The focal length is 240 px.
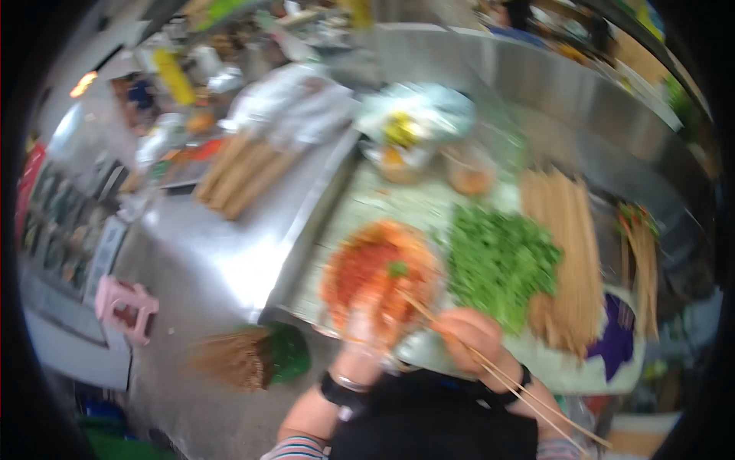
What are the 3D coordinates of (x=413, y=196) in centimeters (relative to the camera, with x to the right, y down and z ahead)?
(10.0, -8.7, 55.3)

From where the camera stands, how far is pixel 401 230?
1.417ft

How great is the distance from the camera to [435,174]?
0.524 m

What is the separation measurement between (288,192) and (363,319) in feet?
1.026

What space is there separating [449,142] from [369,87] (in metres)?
0.240

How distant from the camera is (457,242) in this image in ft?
1.460

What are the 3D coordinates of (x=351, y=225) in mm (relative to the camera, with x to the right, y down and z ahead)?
(-45, -16, 520)

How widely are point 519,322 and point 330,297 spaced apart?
0.359 meters

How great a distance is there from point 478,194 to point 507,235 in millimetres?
138

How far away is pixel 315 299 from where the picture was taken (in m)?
0.453

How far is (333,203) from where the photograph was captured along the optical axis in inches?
21.24

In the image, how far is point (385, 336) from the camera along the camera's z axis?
0.307 metres

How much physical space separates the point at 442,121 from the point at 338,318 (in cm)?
40.9

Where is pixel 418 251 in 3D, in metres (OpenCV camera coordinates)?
(0.082, 0.033, 0.413)

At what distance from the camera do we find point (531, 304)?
1.168ft

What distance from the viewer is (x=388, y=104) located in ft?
1.485

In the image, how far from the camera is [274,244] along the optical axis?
47.8cm
